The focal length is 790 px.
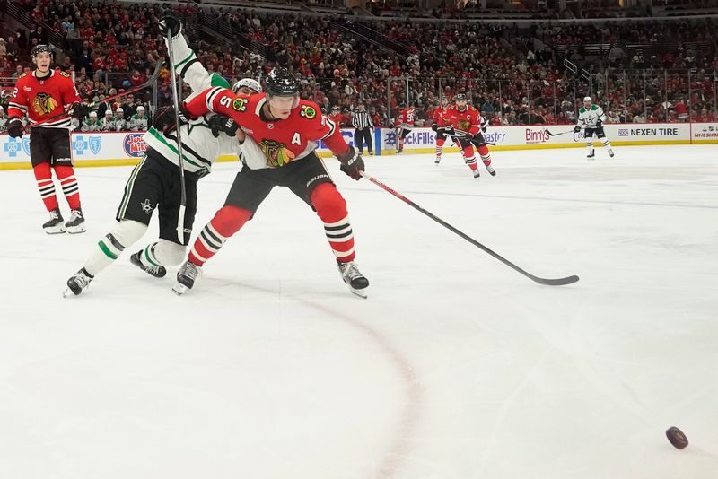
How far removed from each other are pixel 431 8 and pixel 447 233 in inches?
1023

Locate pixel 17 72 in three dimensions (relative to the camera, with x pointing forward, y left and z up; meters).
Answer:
(13.40, 5.80, 2.84)

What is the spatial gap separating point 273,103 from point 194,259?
86cm

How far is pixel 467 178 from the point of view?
34.7 ft

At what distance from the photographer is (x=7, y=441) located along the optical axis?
189 cm

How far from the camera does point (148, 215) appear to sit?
11.7ft

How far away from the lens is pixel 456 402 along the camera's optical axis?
2123 millimetres

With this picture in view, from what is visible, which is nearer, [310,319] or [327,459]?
[327,459]

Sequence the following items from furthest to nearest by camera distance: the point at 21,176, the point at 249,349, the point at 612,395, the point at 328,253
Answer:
the point at 21,176 > the point at 328,253 > the point at 249,349 > the point at 612,395

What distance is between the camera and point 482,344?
2705 mm

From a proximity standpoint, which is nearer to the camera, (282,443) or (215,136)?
(282,443)

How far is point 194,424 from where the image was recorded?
6.59 ft

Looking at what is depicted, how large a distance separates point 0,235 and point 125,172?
6.64 metres

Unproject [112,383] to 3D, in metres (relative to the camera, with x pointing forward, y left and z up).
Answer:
(2.34, 0.73, -0.43)

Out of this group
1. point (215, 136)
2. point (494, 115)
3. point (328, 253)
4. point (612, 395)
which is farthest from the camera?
point (494, 115)

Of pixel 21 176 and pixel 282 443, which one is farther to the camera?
pixel 21 176

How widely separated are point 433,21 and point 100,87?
647 inches

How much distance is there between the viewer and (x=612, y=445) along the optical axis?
183 cm

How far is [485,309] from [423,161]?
1219 cm

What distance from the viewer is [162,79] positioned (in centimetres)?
1494

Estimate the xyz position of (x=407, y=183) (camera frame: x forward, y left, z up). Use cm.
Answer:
(1009, -61, 72)

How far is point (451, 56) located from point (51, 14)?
12613 mm

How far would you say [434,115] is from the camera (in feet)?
54.9
